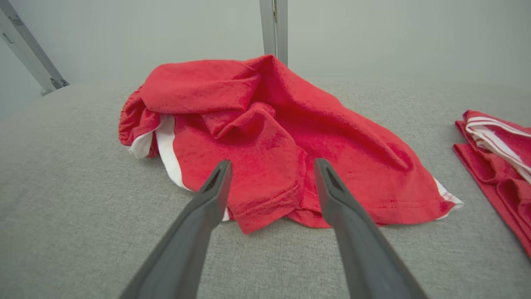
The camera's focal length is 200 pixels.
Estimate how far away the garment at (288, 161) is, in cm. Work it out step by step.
Actual size ≈ 14.5 cm
Opposite edges: (243, 232), (331, 95)
Size in the image = √((331 − 243)² + (232 − 95)²) = 163 px
Distance from the camera = focal length × actual size / size in the image = 200 × 14.5 / 163 = 17.8 cm
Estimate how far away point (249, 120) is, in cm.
17.7
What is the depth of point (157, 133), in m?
0.209
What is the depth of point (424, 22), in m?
0.511
